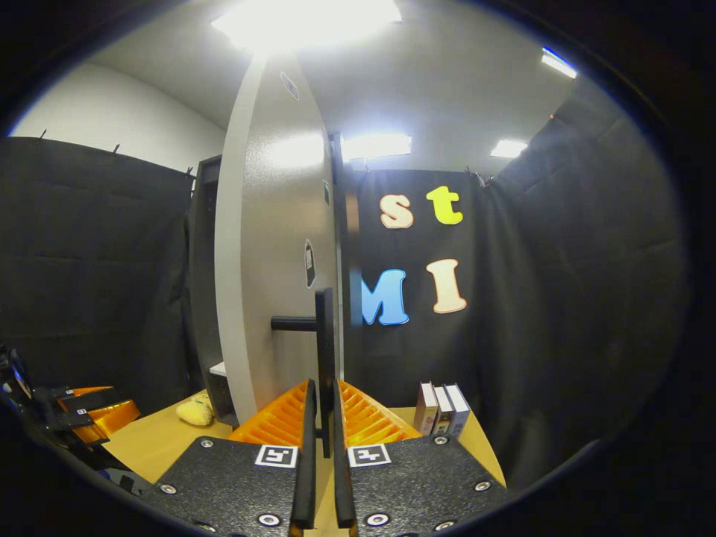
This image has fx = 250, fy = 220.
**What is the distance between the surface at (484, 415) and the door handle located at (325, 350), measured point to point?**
Best guess: 110.7 centimeters.

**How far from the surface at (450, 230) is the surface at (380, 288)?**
The distance is about 51.1 centimeters.

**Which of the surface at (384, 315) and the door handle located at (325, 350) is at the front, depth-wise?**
Pretty sure it's the door handle located at (325, 350).

